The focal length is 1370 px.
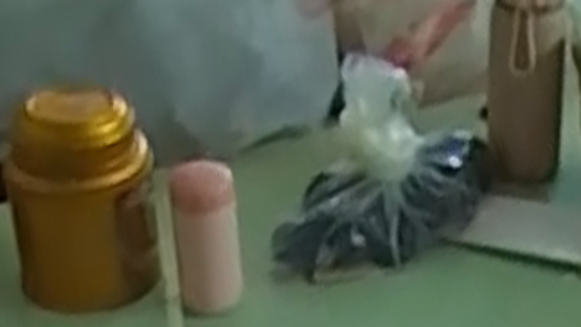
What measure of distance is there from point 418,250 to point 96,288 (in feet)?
0.90

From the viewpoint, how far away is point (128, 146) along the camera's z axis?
1.12m

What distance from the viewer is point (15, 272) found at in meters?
1.23

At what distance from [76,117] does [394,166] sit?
0.28m

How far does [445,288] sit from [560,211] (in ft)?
0.52

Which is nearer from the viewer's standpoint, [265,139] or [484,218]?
[484,218]

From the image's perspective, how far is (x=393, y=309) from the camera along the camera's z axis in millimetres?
1094

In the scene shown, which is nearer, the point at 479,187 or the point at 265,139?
the point at 479,187

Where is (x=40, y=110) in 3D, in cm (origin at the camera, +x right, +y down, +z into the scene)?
(-20.0, -4.3, 111.0)

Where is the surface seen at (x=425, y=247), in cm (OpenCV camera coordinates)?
(11.5, 7.1, 115.8)

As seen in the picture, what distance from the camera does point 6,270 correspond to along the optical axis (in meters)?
1.24

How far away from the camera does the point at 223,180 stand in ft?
3.54

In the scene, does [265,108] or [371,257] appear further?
[265,108]

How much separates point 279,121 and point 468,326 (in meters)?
0.38

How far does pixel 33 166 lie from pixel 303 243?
0.23 meters

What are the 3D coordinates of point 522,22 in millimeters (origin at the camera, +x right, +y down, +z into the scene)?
(202, -123, 1180)

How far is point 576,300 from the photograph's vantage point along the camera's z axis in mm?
1104

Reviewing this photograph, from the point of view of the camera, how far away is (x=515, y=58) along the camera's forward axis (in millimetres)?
1221

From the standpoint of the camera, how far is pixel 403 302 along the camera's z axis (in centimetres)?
110.0

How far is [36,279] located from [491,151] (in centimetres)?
43.7

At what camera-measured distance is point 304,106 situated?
137.0 cm
